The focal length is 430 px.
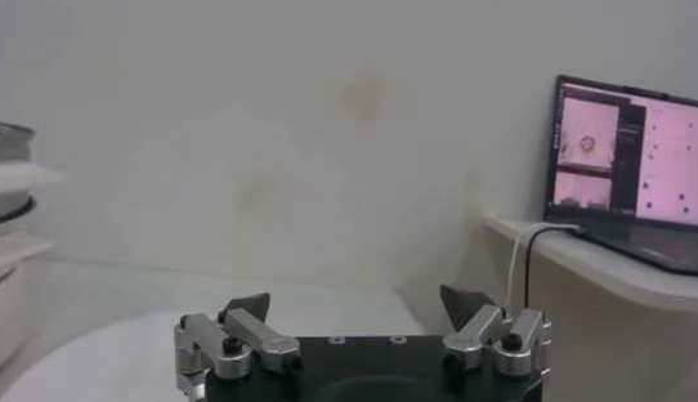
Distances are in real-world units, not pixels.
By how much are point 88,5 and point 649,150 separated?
98.6 cm

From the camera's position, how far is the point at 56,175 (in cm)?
36.9

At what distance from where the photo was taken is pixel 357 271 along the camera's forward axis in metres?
0.751

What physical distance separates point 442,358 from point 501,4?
74.0 centimetres

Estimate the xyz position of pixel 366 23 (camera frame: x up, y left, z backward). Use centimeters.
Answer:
(29.0, -2.8, -69.4)

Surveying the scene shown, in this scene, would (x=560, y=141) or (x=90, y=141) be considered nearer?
(x=90, y=141)

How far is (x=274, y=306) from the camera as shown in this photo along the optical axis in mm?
626

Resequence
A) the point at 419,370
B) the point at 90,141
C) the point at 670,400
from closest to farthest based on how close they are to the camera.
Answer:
the point at 419,370
the point at 90,141
the point at 670,400

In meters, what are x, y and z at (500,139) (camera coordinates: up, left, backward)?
(0.110, -0.272, -0.769)

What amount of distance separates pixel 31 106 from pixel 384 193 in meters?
0.569

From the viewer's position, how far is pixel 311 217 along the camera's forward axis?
0.721 m

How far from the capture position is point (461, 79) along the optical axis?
29.11 inches

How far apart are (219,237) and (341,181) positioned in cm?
22.4

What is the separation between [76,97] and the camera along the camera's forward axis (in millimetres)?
630

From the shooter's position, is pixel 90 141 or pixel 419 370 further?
pixel 90 141

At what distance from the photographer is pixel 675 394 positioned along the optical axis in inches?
36.33

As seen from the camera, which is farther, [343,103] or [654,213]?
[654,213]

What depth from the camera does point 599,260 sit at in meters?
0.515

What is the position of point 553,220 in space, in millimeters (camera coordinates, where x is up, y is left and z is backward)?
(-35, -357, -749)

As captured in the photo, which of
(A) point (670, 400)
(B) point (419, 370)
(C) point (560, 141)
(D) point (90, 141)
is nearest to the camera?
(B) point (419, 370)

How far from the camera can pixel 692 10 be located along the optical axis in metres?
0.809

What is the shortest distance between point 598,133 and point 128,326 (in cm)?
80.8

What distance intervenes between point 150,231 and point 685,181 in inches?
38.19
